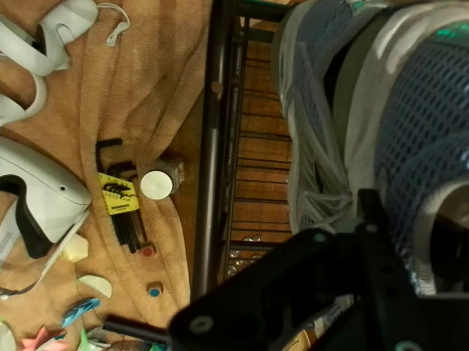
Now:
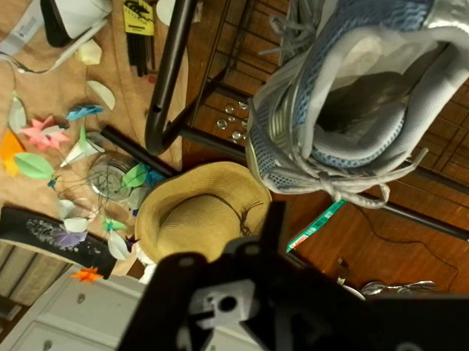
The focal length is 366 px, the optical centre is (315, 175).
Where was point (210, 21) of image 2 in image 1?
[193, 176]
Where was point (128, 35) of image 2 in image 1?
[113, 217]
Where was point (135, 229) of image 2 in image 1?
out of view
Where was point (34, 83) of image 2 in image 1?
[19, 299]
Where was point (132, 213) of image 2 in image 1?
out of view
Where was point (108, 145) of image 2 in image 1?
[113, 336]
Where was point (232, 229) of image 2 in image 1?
out of view
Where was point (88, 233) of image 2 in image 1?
out of view
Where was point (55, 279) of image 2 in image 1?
out of view
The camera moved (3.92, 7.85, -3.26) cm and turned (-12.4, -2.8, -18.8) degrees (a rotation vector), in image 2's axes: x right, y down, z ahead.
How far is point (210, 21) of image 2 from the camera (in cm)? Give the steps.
In image 1: (193, 176)
Lens distortion: small
Corrected for the turn = (193, 176) rotated by (12.4, 2.8, 18.8) degrees = (228, 60)
Shift in y = 60 − 21 = 39 px
Pixels from centre = 60 − 175 = -115 px
Depth = (focal length × move down − pixels from centre × move ahead) / shift = (366 × 7.85 − (-115) × (-3.26)) / 39 = (2873.1 − 374.9) / 39 = 2498.2 / 39 = 64.1 cm
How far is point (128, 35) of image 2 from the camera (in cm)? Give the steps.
In image 1: (113, 217)
Lens distortion: small
Corrected for the turn = (113, 217) rotated by (12.4, 2.8, 18.8) degrees = (142, 75)
Shift in y = 75 − 35 = 40 px
Pixels from centre = 75 − 175 = -100 px
Depth = (focal length × move down − pixels from centre × move ahead) / shift = (366 × 7.85 − (-100) × (-3.26)) / 40 = (2873.1 − 326) / 40 = 2547.1 / 40 = 63.7 cm
